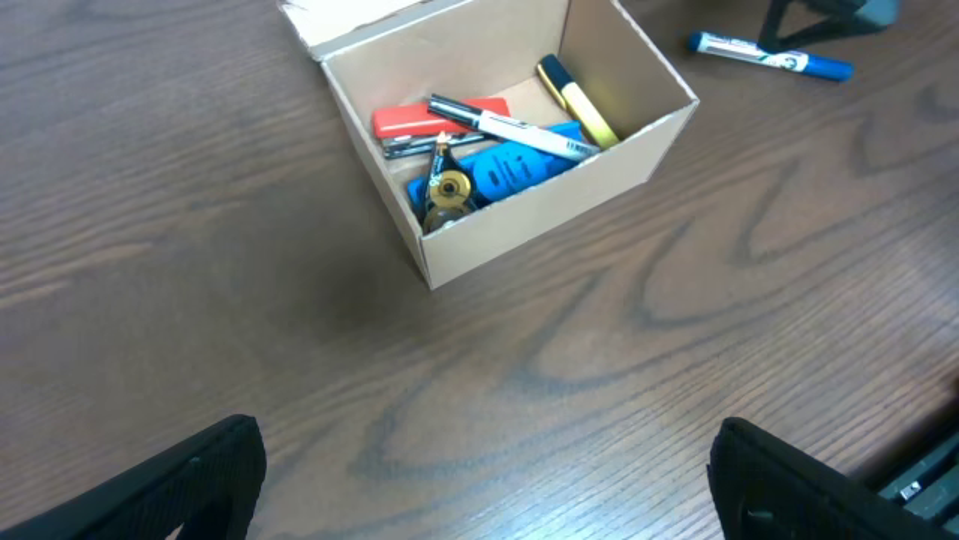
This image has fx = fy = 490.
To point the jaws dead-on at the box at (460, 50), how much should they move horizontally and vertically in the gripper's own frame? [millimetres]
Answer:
Shift 16 mm to the left and 61 mm up.
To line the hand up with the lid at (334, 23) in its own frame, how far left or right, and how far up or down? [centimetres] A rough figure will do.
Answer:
In the tool frame, pointing the fingers straight at the lid at (334, 23) calls for a shift of 13 cm to the left and 8 cm up.
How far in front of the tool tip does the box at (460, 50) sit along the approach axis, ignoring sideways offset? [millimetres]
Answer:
308 mm more.
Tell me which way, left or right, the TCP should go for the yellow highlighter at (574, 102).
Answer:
Right, as far as I can tell.
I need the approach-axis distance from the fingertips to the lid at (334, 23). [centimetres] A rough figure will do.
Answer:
39 cm in the pointing direction.
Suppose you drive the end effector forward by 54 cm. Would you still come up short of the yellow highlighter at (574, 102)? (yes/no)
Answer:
No
